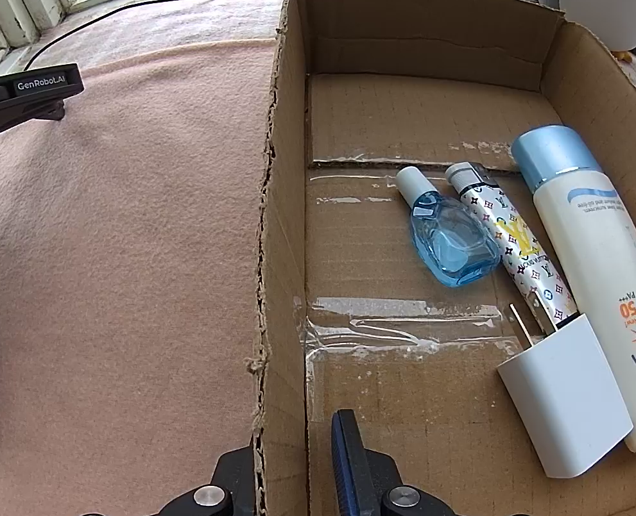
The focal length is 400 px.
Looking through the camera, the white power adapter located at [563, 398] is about 0.103 metres away.
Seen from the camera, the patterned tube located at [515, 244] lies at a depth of 0.147 metres.
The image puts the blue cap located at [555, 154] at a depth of 0.151 metres.
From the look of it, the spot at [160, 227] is 0.176 metres from the camera.
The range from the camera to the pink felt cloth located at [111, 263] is 0.167 metres.
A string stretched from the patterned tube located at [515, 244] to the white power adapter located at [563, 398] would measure 0.066 metres.
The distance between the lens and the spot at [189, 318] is 0.153 metres.
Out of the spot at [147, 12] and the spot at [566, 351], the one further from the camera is the spot at [147, 12].
